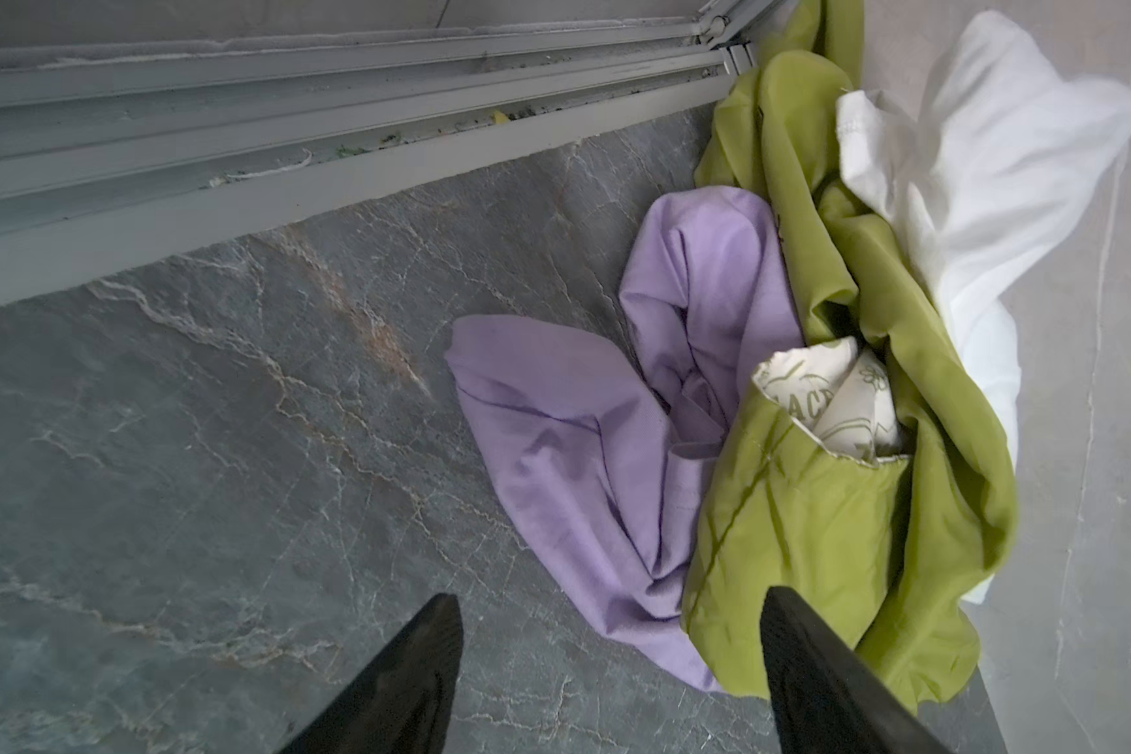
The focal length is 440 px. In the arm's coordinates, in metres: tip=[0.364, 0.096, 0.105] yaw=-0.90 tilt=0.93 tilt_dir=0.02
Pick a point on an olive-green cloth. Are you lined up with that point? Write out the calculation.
Olive-green cloth: at (802, 530)
Where the gripper would land if lowered straight down: (452, 565)
Error right in the picture ~ 0.089 m
Error up in the picture ~ 0.012 m
Picture right, in the arm's axes = (cos(yaw), sin(yaw)) = (cos(-0.90), sin(-0.90)) = (0.622, -0.783)
Picture up, in the arm's axes = (-sin(yaw), cos(yaw)) = (0.783, 0.622)
Move = error right * picture right + error up * picture up = 0.089 * (0.622, -0.783) + 0.012 * (0.783, 0.622) = (0.065, -0.062) m
New position = tip + move = (0.364, 0.096) + (0.065, -0.062) = (0.429, 0.034) m
Distance to move = sqrt(0.065**2 + (-0.062)**2) = 0.090 m
Lined up (within 0.02 m)? 0.090 >= 0.02, so no
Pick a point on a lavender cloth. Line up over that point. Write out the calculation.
Lavender cloth: at (584, 442)
Where the gripper would land if lowered straight down: (452, 565)
Error right in the picture ~ 0.042 m
Error up in the picture ~ 0.043 m
Picture right, in the arm's axes = (cos(yaw), sin(yaw)) = (cos(-0.90), sin(-0.90)) = (0.622, -0.783)
Picture up, in the arm's axes = (-sin(yaw), cos(yaw)) = (0.783, 0.622)
Move = error right * picture right + error up * picture up = 0.042 * (0.622, -0.783) + 0.043 * (0.783, 0.622) = (0.060, -0.006) m
New position = tip + move = (0.364, 0.096) + (0.060, -0.006) = (0.424, 0.090) m
Distance to move = sqrt(0.060**2 + (-0.006)**2) = 0.060 m
Lined up before the move (within 0.02 m)? 0.060 >= 0.02, so no
